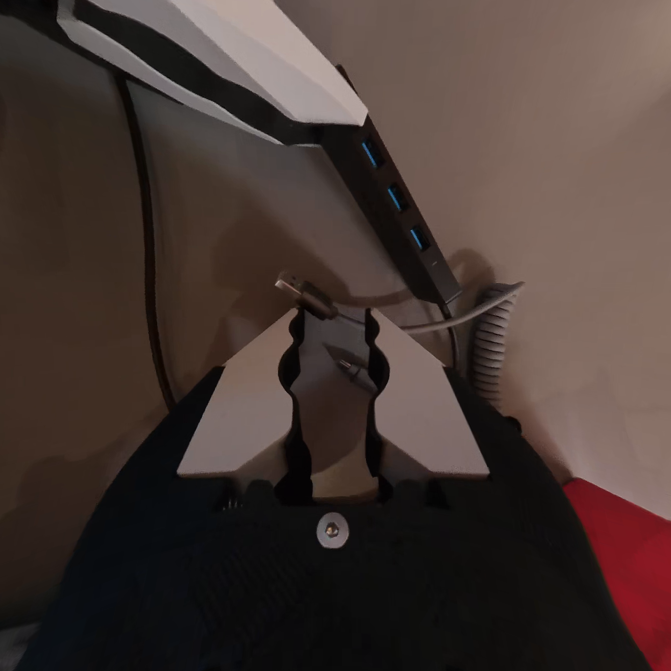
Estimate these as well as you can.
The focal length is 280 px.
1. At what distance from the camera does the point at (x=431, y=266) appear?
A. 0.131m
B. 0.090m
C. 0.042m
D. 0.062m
A
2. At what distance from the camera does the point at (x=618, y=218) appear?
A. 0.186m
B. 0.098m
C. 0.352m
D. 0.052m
A
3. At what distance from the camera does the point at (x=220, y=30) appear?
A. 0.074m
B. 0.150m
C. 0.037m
A
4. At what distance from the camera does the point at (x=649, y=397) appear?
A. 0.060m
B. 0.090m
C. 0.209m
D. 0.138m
C
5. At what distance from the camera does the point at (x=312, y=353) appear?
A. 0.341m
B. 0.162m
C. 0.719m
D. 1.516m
B
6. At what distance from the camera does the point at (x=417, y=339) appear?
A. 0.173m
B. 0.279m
A
